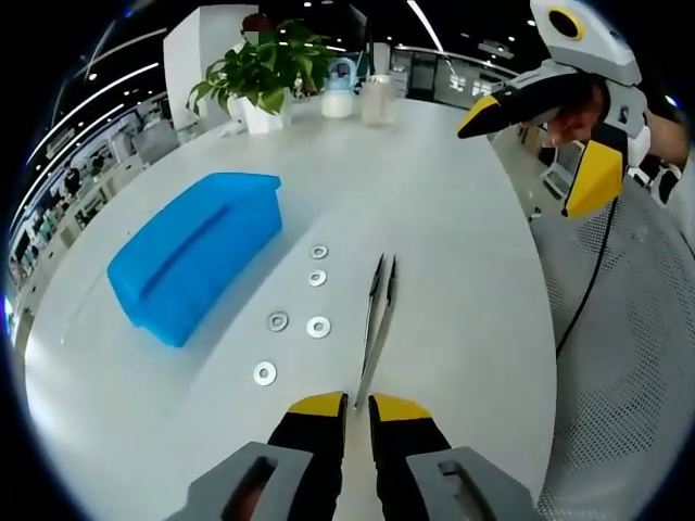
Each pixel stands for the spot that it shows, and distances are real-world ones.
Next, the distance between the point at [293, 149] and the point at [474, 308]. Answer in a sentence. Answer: A string stretched from the point at [293, 149] to the point at [474, 308] would measure 416mm.
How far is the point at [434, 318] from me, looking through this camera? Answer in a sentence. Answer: The distance between the lens and the point at [434, 318] is 160mm.
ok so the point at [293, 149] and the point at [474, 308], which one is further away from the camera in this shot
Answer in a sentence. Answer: Measured from the camera, the farther of the point at [293, 149] and the point at [474, 308] is the point at [293, 149].
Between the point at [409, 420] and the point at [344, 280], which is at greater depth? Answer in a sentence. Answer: Of the point at [409, 420] and the point at [344, 280], the one sitting further away is the point at [344, 280].
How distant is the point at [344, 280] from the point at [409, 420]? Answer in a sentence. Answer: A straight line from the point at [409, 420] to the point at [344, 280] would be 120mm long.
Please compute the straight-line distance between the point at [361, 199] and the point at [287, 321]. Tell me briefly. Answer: Straight-line distance, the point at [361, 199] to the point at [287, 321]: 168mm.
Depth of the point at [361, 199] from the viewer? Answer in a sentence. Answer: From the viewpoint of this photo, the point at [361, 199] is 256mm away.
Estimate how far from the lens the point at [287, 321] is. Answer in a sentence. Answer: Relative to the camera, the point at [287, 321] sits at a depth of 157mm.
